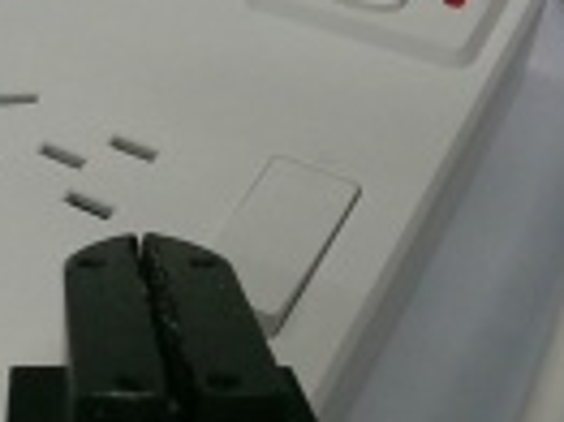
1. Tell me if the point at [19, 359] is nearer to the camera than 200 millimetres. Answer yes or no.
Yes
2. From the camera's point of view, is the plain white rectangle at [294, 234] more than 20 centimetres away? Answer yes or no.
No
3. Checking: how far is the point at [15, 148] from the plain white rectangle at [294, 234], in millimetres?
45 millimetres
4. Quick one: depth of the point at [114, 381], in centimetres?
7.6 centimetres
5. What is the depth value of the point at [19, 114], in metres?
0.147 metres
